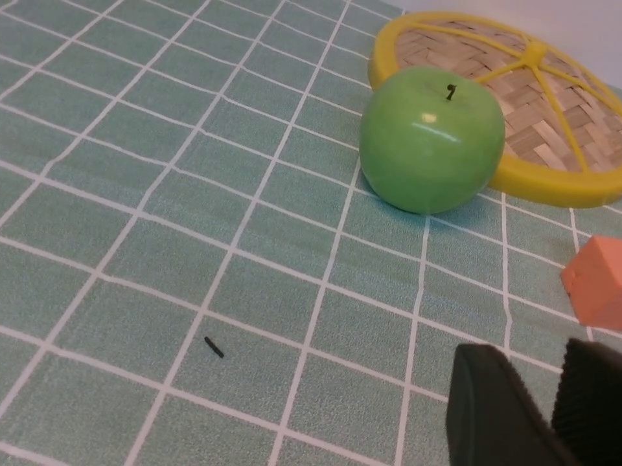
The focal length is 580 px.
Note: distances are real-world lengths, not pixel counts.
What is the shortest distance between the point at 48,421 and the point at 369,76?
0.322m

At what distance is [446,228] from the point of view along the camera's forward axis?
33.9 centimetres

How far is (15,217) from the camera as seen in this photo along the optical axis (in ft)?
0.849

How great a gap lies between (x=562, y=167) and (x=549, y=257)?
0.073 meters

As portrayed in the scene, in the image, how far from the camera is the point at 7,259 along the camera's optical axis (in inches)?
9.56

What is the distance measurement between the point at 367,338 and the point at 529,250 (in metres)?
0.135

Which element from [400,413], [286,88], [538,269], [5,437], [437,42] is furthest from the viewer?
[437,42]

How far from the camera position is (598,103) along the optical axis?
0.451m

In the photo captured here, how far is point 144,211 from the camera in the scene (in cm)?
28.2

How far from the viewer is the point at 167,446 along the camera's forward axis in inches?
8.21

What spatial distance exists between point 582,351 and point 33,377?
184 millimetres

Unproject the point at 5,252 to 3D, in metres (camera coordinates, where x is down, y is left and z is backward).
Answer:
(0.008, 0.128, -0.245)

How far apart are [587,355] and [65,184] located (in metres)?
0.245

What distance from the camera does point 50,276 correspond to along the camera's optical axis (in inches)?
9.57

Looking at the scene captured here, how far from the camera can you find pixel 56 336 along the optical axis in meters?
0.225

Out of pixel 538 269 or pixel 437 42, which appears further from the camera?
pixel 437 42

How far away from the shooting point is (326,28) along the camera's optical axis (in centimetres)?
46.8

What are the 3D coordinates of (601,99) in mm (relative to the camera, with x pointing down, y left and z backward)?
(-104, -225, -459)

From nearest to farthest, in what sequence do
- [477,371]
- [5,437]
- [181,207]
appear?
[477,371] < [5,437] < [181,207]

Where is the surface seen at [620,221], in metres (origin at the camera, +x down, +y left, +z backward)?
(-0.008, -0.208, -0.398)

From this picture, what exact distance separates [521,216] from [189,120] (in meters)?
0.212

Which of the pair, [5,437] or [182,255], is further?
[182,255]
